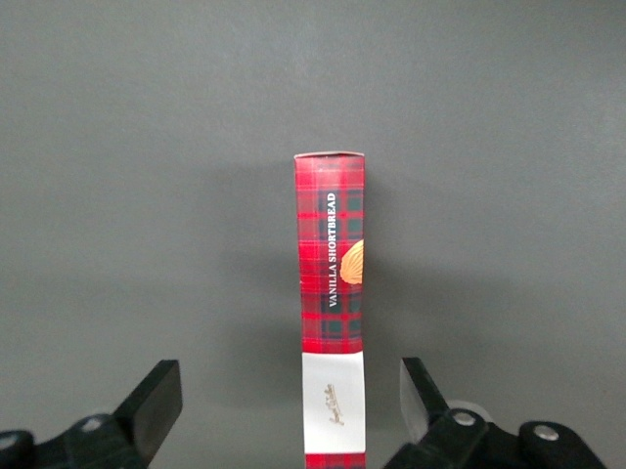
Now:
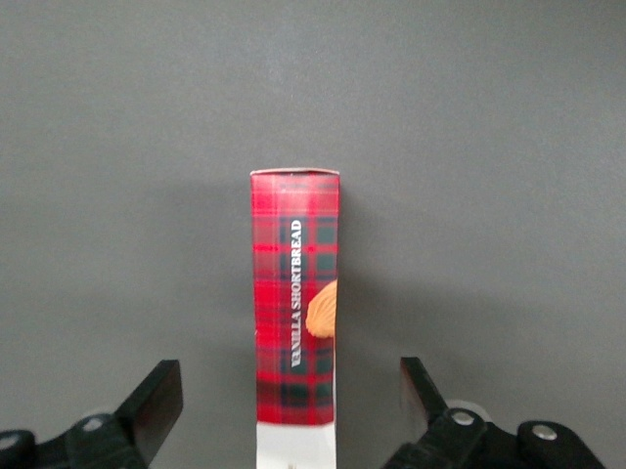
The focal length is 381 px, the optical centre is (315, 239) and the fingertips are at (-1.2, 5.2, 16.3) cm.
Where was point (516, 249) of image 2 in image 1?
[511, 215]
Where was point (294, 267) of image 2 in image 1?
[330, 229]
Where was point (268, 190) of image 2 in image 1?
[308, 169]
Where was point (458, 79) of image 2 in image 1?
[459, 68]
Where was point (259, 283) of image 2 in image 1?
[303, 243]
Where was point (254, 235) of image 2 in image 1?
[298, 206]
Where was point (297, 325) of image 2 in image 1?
[333, 275]
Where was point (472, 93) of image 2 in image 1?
[472, 80]
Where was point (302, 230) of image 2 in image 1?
[336, 200]
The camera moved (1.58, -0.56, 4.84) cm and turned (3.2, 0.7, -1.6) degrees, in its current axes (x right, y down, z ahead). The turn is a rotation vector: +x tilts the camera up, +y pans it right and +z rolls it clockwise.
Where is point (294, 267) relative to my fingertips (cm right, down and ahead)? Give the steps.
Match in image 1: (330, 229)
Lens distortion: small
Without the rotation = (330, 229) rotated by (-3.2, -0.7, 1.6) degrees = (325, 251)
Shift in x = 325 − 294 = 31 px
Pixels from centre = 325 − 315 = 10 px
Depth = (focal length × move right − pixels from centre × move ahead) / shift = (381 × 1.58 − 10 × 4.84) / 31 = (601.98 − 48.4) / 31 = 553.58 / 31 = 17.9 cm
Right of the camera = (x − centre x) × depth / focal length = (294 − 315) × 17.9 / 381 = -1.0 cm
Down from the camera = (y − centre y) × depth / focal length = (267 − 239) × 17.9 / 381 = 1.3 cm
From the fingertips = (right, down, depth) − fingertips = (-1.0, 1.3, 17.9) − (-1.2, 5.2, 16.3) = (0.2, -3.9, 1.6) cm
Would the fingertips close on that exact spot? no
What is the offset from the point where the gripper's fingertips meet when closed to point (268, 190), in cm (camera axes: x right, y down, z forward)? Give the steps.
Match in image 1: (308, 169)
Lens distortion: small
Without the rotation = (308, 169) rotated by (-3.2, -0.7, 1.6) degrees = (305, 191)
Shift in x = 305 − 268 = 37 px
Pixels from centre = 305 − 315 = -10 px
Depth = (focal length × move right − pixels from centre × move ahead) / shift = (381 × 1.58 − (-10) × 4.84) / 37 = (601.98 − (-48.4)) / 37 = 650.38 / 37 = 17.6 cm
Right of the camera = (x − centre x) × depth / focal length = (268 − 315) × 17.6 / 381 = -2.2 cm
Down from the camera = (y − centre y) × depth / focal length = (190 − 239) × 17.6 / 381 = -2.3 cm
From the fingertips = (right, down, depth) − fingertips = (-2.2, -2.3, 17.6) − (-1.2, 5.2, 16.3) = (-1.0, -7.5, 1.3) cm
Would the fingertips close on that exact spot? no
